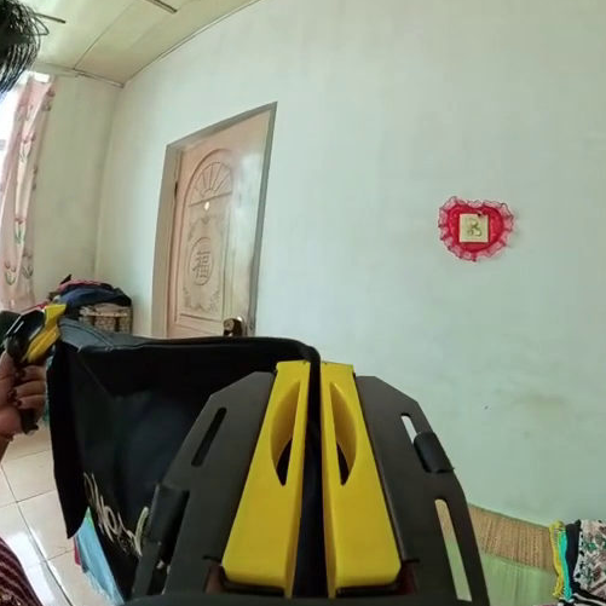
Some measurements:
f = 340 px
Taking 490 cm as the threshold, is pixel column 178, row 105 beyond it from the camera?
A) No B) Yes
A
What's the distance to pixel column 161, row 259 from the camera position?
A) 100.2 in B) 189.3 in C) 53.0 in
A
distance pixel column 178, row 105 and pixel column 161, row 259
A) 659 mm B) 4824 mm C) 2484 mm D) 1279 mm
D
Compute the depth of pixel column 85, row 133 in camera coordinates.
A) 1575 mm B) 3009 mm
B
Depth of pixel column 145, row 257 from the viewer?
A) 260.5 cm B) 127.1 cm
A
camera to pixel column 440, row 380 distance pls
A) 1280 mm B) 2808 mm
A
